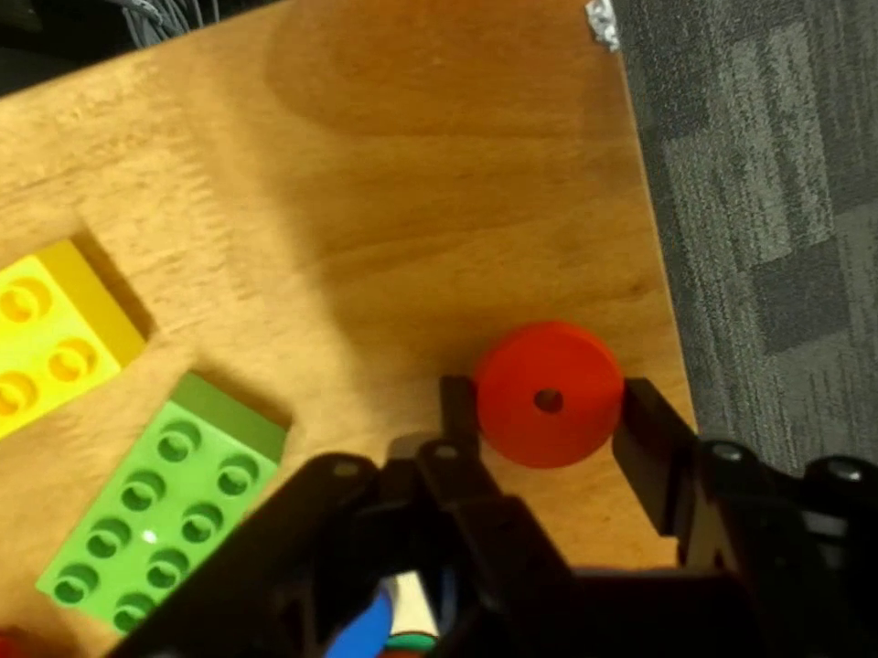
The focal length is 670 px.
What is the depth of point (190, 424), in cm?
15.9
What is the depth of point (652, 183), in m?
1.062
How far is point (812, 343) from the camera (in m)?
1.178
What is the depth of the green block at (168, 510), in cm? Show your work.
Physical span ≈ 6.6 cm
Edges: (90, 617), (244, 406)
Apparent span = √((244 - 90)² + (617 - 406)²) = 261 px
Depth = focal length × physical span / apparent span = 670 × 6.6 / 261 = 16.9 cm
